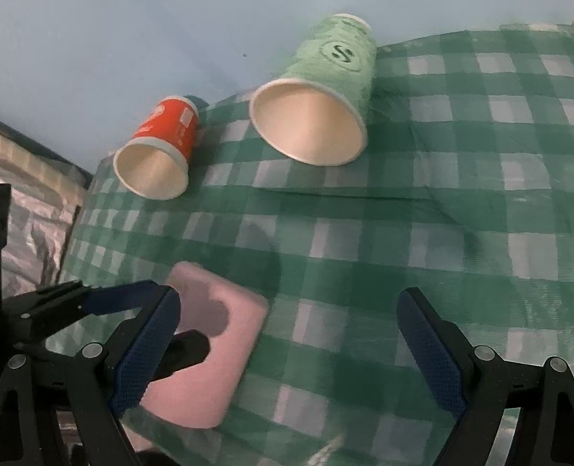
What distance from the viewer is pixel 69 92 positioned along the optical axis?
342mm

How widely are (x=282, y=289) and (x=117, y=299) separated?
119mm

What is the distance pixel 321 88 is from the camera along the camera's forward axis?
0.159 meters

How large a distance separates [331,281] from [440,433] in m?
0.123

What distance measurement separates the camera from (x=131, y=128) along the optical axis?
428 millimetres

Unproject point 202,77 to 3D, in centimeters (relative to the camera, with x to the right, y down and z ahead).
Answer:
(-10.5, -19.0, 31.8)

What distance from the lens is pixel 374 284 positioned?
179 millimetres

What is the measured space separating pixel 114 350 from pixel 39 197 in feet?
2.282

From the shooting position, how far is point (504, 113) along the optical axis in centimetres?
16.7

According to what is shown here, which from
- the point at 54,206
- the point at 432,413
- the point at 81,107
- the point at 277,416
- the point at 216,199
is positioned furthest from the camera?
the point at 54,206

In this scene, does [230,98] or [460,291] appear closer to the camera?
[460,291]

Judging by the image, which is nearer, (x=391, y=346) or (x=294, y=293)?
(x=391, y=346)

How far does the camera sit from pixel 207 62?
0.968 ft

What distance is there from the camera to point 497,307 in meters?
0.135

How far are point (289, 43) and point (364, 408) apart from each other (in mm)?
324

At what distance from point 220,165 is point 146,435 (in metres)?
0.288

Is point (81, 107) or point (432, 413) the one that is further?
point (81, 107)

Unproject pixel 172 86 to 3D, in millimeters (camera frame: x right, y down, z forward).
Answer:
(-151, -190, 335)

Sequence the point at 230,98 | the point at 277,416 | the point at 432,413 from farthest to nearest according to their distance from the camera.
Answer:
the point at 230,98 → the point at 277,416 → the point at 432,413

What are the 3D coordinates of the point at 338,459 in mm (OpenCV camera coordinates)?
(32, 142, 143)

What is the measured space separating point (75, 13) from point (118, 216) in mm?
285

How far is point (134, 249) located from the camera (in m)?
0.319

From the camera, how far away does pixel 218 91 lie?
33.9cm
